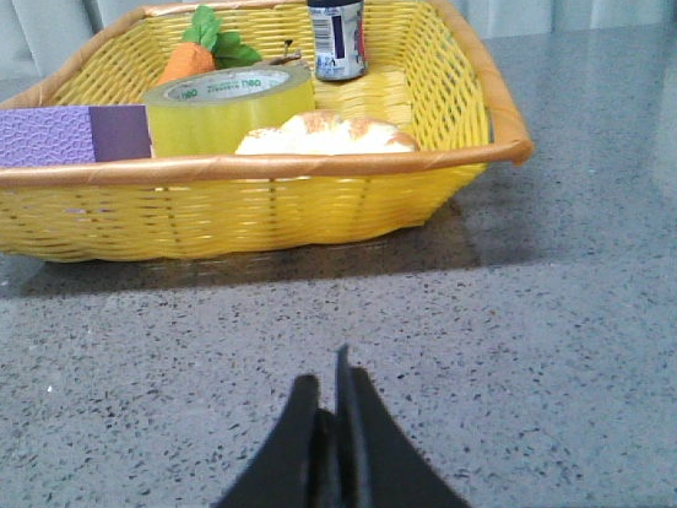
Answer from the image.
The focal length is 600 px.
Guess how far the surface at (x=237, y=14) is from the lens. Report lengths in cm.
56.6 cm.
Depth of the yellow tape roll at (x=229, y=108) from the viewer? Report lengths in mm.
342 mm.
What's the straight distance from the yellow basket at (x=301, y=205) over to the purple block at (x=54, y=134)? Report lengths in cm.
12.4 cm.
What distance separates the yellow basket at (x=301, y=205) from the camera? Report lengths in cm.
27.6 cm.
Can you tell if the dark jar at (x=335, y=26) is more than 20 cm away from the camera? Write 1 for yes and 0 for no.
1
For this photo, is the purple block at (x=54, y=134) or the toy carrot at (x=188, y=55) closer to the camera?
The purple block.
